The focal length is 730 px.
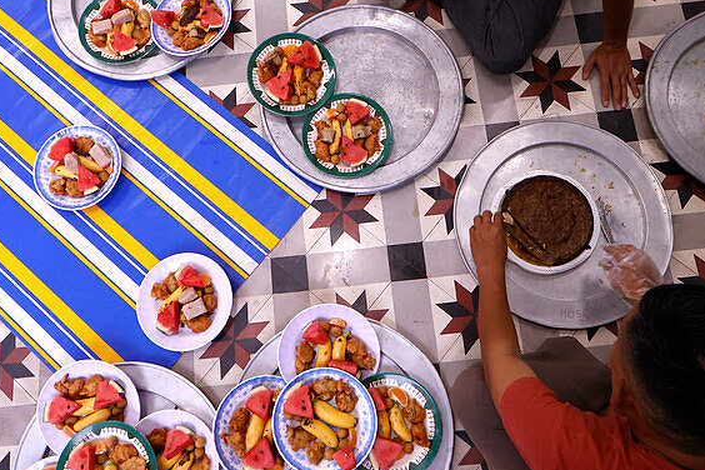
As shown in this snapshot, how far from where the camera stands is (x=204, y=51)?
302 cm

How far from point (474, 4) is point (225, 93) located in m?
1.10

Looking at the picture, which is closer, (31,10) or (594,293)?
(594,293)

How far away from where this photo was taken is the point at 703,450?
5.57 feet

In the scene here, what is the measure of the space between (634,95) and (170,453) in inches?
88.4

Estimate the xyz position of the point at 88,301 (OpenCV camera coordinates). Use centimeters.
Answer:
(-106, 26, 291)

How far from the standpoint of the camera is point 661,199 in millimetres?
2772

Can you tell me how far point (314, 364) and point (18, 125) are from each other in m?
1.67

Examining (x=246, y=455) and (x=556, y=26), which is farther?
(x=556, y=26)

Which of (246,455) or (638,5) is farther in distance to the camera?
(638,5)

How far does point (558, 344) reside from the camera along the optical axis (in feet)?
8.18

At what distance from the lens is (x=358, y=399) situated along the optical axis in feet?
8.49

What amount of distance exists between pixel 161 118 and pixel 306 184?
695 millimetres

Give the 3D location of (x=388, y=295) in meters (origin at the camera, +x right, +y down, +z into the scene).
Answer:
(0.14, 0.23, 2.88)

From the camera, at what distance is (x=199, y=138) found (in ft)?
10.0

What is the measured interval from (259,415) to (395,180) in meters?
1.03

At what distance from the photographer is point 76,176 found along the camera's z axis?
288 cm

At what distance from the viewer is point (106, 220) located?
2.98 m

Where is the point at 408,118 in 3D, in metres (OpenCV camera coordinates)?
(0.23, -0.48, 3.00)

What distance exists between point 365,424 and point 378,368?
0.78 feet

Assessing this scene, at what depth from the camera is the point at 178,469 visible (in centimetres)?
258
